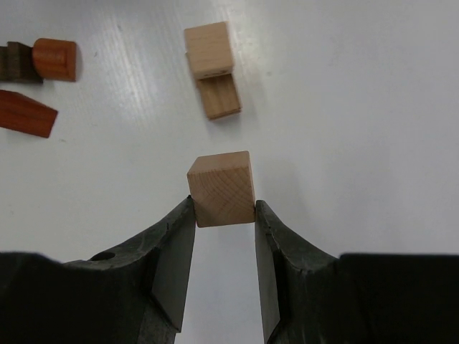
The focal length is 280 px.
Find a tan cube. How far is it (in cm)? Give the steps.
Position in the image: (220, 183)
Edge pixels: (217, 155), (226, 225)
Span in pixels = √((226 - 217)² + (225 - 155)²) = 71 px
Actual span ≈ 3.6 cm
Distance from the camera = focal length × actual span / span in pixels = 280 × 3.6 / 71 = 14.2 cm
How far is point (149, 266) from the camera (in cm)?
7.1
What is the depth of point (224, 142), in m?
0.275
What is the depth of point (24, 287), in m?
0.034
